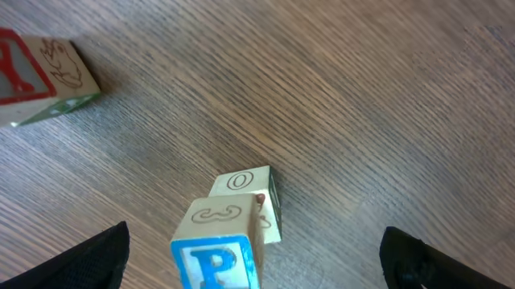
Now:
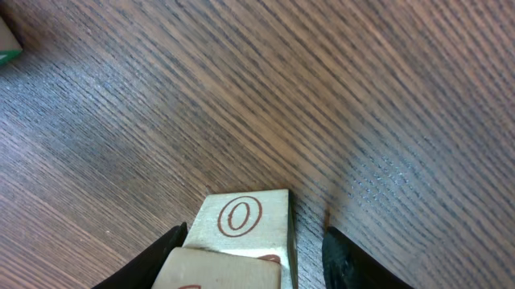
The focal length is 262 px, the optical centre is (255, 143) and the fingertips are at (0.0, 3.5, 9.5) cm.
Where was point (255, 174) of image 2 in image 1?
[248, 158]
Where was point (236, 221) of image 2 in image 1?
[238, 183]
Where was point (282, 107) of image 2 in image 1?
[260, 113]
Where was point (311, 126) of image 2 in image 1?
[279, 123]
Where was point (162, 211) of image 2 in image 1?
[187, 192]
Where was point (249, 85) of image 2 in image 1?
[239, 102]
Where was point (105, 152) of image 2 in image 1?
[149, 153]
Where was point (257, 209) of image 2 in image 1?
[251, 176]
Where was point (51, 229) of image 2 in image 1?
[107, 216]
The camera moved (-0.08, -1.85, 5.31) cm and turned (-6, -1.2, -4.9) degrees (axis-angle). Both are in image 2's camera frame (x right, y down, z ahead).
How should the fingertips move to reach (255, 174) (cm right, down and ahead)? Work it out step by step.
Same point in image 1: (248, 158)
Lens distortion: small
Without the rotation = (248, 158) rotated by (6, 1.2, 4.9) degrees = (253, 130)
Parallax in y = 130 - 174 = -44 px
Pixels from centre = 130 - 143 = -13 px
Depth = (focal length · move down - pixels from centre · move ahead) / parallax = (262 · (-1.85) - (-13) · 5.31) / (-44) = (-484.7 - (-69.03)) / (-44) = -415.67 / (-44) = 9.4 cm
Right of the camera = (x - centre x) · depth / focal length = (255 - 255) · 9.4 / 262 = 0.0 cm
Down from the camera = (y - centre y) · depth / focal length = (174 - 143) · 9.4 / 262 = 1.1 cm
From the fingertips = (right, down, depth) - fingertips = (0.0, 1.1, 9.4) - (0.0, 3.5, 9.5) = (0.0, -2.4, -0.1) cm
Is that point where the fingertips would close? no
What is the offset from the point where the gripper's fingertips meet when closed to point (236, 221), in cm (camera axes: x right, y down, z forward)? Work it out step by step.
Same point in image 1: (238, 183)
Lens distortion: small
Without the rotation = (238, 183) rotated by (6, 1.2, 4.9) degrees = (241, 154)
Parallax in y = 154 - 221 = -67 px
Pixels from centre = 154 - 143 = 11 px
Depth = (focal length · move down - pixels from centre · move ahead) / parallax = (262 · (-1.85) - 11 · 5.31) / (-67) = (-484.7 - 58.41) / (-67) = -543.11 / (-67) = 8.1 cm
Right of the camera = (x - centre x) · depth / focal length = (236 - 255) · 8.1 / 262 = -0.6 cm
Down from the camera = (y - centre y) · depth / focal length = (221 - 143) · 8.1 / 262 = 2.4 cm
From the fingertips = (right, down, depth) - fingertips = (-0.6, 2.4, 8.1) - (0.0, 3.5, 9.5) = (-0.6, -1.1, -1.4) cm
Is that point where the fingertips would close? maybe
